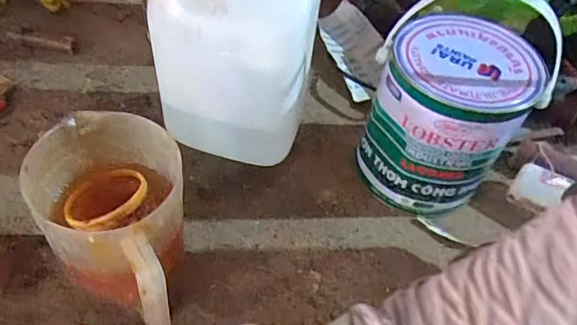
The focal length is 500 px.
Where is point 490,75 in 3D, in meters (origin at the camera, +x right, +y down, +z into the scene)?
(0.213, -0.092, 0.567)

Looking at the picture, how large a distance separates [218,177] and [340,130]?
20.0 centimetres

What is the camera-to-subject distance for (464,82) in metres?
0.553

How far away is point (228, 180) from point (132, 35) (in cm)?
37.3

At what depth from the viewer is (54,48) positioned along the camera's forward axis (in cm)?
78.9

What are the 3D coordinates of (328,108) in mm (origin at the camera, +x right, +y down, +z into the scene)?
(59, -82, 779)

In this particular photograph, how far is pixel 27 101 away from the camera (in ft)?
2.399

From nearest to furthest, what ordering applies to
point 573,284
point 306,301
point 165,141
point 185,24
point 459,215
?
point 573,284 → point 165,141 → point 185,24 → point 306,301 → point 459,215

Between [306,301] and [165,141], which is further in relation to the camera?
[306,301]

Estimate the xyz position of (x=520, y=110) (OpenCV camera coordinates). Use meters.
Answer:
(0.231, -0.052, 0.537)

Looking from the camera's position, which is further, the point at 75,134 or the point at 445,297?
the point at 75,134

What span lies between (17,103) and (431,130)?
1.940 ft

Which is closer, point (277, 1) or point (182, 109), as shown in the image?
point (277, 1)

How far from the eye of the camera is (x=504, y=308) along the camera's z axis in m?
0.331

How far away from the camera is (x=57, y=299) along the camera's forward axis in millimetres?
546

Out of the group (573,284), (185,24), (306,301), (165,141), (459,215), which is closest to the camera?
(573,284)

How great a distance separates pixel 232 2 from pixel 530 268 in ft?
1.205

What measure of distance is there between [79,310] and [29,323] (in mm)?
56

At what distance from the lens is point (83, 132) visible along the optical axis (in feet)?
1.520

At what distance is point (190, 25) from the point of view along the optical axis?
512mm

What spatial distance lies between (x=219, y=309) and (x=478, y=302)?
313 millimetres

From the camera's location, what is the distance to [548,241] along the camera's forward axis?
0.335 metres

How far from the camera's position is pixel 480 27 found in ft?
2.022
